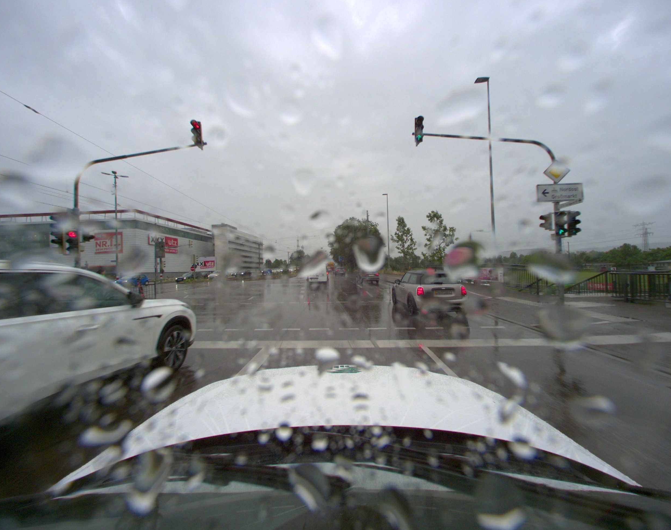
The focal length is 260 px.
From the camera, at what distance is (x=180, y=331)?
163 inches

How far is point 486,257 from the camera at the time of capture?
7.29 m

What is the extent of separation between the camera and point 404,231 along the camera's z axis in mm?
35812

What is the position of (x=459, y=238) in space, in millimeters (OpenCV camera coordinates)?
(11883, -2531, 25151)

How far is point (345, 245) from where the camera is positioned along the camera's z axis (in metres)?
71.7

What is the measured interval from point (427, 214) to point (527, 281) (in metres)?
15.6

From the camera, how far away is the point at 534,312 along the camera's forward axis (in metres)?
8.08

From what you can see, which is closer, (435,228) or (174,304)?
(174,304)

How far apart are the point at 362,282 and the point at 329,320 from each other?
638 inches

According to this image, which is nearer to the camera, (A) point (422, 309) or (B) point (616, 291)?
(A) point (422, 309)

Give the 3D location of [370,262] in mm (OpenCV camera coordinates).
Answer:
(7845, -617, 58767)

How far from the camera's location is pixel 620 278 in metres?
11.1

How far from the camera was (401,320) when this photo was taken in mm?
7386

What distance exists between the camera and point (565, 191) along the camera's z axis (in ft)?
29.2

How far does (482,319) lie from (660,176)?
270 inches

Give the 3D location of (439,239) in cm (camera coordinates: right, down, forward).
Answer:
(1028, -250, 2592)

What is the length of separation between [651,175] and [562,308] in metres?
4.52

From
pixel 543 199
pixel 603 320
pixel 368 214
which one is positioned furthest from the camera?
pixel 368 214

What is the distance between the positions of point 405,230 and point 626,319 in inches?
1192

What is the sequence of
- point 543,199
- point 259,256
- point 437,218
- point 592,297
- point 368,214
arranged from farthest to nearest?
point 368,214
point 259,256
point 437,218
point 592,297
point 543,199

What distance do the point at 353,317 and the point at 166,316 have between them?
5.25 metres

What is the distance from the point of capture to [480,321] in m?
7.04

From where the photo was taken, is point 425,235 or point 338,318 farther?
point 425,235
